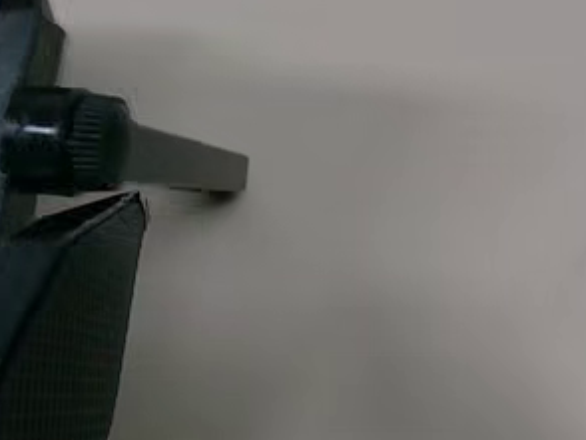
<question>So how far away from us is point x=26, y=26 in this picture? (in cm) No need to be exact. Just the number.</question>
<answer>11</answer>
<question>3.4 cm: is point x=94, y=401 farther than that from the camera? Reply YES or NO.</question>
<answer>YES.</answer>
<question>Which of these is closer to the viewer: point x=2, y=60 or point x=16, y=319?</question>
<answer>point x=16, y=319</answer>
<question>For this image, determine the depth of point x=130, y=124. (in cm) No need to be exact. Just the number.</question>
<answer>12</answer>
